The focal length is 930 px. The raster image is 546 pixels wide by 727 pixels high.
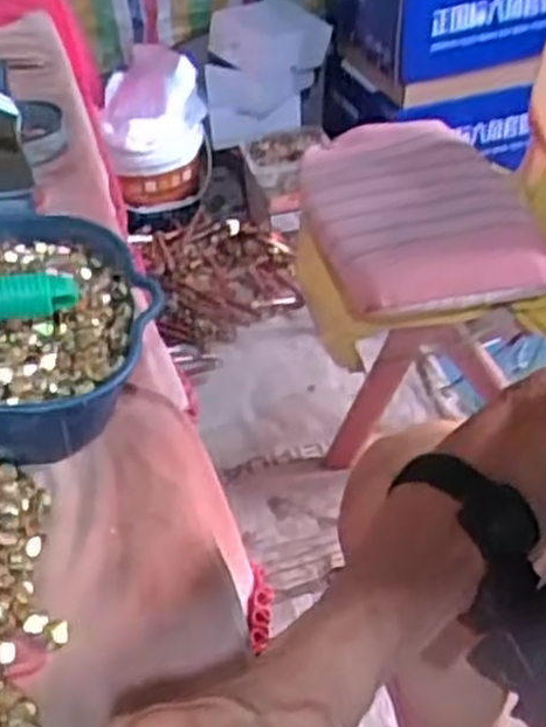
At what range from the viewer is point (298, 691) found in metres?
0.34

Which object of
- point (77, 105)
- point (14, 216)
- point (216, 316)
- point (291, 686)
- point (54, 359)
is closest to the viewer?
point (291, 686)

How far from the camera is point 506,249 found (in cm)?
108.9

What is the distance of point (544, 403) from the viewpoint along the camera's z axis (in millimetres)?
469

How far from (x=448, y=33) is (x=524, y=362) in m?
0.59

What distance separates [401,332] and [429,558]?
2.348 ft

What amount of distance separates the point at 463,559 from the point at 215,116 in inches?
56.65

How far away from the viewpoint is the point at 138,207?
5.461ft

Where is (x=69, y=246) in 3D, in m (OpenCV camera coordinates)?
(-0.151, -0.086, 0.687)

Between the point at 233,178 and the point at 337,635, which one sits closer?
the point at 337,635

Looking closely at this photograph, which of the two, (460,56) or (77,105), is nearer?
(77,105)

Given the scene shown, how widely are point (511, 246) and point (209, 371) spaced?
523 millimetres

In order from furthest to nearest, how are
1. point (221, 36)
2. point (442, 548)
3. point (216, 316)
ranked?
point (221, 36) > point (216, 316) > point (442, 548)

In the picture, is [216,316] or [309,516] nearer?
[309,516]

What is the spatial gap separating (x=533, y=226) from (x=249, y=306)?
531mm

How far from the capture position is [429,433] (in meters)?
0.56

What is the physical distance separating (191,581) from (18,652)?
10.7cm

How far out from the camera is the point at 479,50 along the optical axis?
165.6cm

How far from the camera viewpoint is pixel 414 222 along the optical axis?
1139 mm

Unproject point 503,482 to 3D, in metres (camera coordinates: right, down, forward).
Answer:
(0.110, 0.057, 0.450)

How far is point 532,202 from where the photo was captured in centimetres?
117.8

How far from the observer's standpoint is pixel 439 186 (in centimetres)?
120.2

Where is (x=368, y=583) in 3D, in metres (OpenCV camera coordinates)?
(0.041, 0.095, 0.397)
